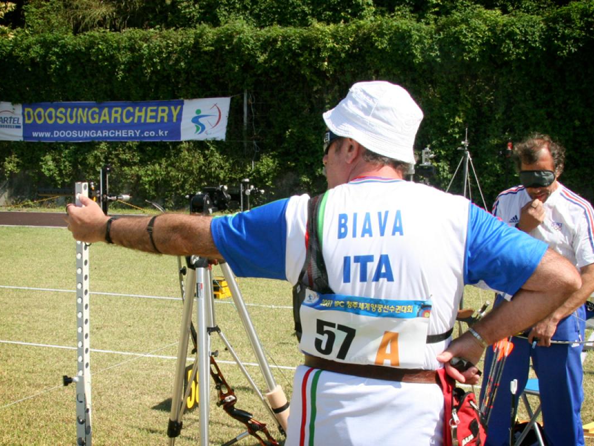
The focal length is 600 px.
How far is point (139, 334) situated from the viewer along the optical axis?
22.9 feet

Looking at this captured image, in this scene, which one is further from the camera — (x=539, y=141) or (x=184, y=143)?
(x=184, y=143)

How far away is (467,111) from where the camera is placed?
18.8 meters

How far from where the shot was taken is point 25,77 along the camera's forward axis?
2303 centimetres

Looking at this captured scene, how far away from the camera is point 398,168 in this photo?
6.52ft

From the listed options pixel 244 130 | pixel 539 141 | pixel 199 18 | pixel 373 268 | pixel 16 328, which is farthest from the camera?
pixel 199 18

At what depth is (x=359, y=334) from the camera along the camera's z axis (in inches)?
71.7

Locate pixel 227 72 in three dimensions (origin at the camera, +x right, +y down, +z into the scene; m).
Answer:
(-2.40, -5.23, 20.94)

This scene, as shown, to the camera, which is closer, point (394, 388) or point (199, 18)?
point (394, 388)

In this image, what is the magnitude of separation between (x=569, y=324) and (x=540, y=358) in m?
0.26

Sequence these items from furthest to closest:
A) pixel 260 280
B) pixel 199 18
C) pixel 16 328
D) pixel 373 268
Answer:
pixel 199 18, pixel 260 280, pixel 16 328, pixel 373 268

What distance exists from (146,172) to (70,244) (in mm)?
8225

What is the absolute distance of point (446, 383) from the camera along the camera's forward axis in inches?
74.5

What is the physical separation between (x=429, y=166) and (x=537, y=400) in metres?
2.41

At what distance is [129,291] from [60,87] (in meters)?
16.2

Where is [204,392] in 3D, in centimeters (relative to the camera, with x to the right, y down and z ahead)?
(-51, 92, 328)

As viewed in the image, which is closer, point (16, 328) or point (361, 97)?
point (361, 97)

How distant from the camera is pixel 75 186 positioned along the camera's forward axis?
3187 millimetres

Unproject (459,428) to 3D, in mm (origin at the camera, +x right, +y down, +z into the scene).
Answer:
(501, 634, 1861)

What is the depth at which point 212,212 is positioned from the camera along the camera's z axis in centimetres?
334

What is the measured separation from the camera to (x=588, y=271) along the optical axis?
349cm

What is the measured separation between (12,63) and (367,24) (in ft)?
44.8

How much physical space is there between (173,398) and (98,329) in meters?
4.00
